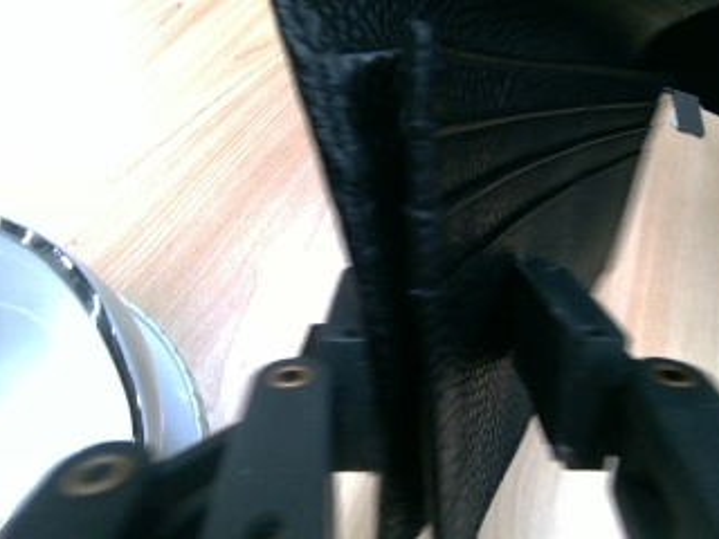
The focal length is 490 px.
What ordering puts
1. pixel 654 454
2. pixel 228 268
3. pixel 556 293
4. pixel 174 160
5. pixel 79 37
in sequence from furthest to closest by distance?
pixel 79 37 > pixel 174 160 > pixel 228 268 > pixel 556 293 > pixel 654 454

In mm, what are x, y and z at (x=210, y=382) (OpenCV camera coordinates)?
(-62, 48, 211)

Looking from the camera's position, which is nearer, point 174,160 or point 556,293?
point 556,293

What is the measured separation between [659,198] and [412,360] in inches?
11.54

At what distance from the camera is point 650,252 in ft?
0.904

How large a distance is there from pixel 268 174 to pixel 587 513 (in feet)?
0.740

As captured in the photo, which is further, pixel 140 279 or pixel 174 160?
pixel 174 160

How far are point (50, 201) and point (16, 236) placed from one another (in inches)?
5.06

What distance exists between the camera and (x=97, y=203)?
9.73 inches

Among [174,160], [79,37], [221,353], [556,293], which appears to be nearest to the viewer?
[556,293]

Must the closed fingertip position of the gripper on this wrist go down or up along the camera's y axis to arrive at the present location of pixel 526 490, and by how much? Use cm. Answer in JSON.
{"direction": "down", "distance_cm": 8.7}

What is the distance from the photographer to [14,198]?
0.242 meters

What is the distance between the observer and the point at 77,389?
18.1 cm

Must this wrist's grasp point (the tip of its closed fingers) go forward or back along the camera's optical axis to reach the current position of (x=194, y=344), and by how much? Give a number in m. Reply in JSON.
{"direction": "forward", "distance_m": 0.106}

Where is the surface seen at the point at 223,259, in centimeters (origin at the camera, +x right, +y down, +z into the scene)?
(-6.4, -0.5, 24.1)

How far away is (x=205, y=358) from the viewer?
21.6cm

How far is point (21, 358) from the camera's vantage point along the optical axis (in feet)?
0.593

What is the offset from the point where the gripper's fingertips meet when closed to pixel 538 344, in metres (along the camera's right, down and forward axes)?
(0.012, 0.006, -0.028)

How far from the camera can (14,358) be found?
0.181 m

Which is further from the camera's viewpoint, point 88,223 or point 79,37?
point 79,37

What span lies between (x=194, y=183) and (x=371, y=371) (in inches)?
8.37

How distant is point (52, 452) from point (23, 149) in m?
0.160

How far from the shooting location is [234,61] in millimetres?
310

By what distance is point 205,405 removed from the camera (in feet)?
0.676

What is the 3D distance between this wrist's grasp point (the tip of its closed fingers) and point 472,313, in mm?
26

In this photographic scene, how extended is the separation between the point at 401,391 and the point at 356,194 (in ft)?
0.110

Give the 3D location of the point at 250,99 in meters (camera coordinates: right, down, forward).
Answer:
(-0.064, -0.101, 0.295)
